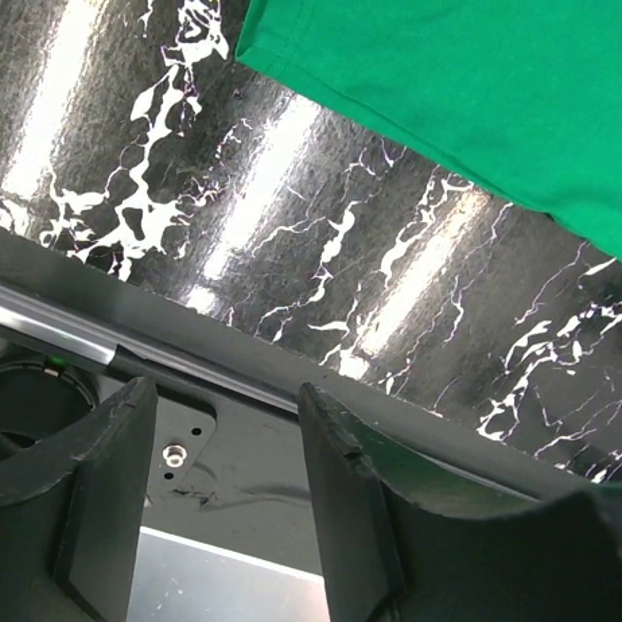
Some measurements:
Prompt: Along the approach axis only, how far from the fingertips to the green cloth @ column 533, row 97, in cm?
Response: The green cloth @ column 533, row 97 is 15.7 cm ahead.

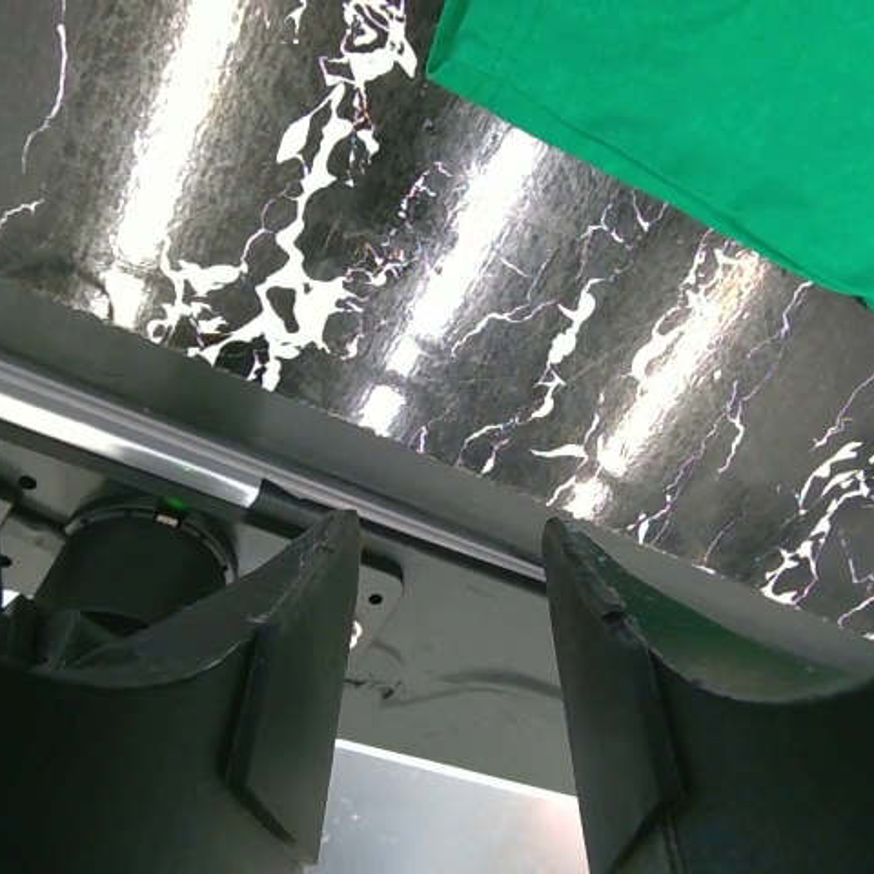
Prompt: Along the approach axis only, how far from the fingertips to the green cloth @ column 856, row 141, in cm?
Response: The green cloth @ column 856, row 141 is 15.0 cm ahead.

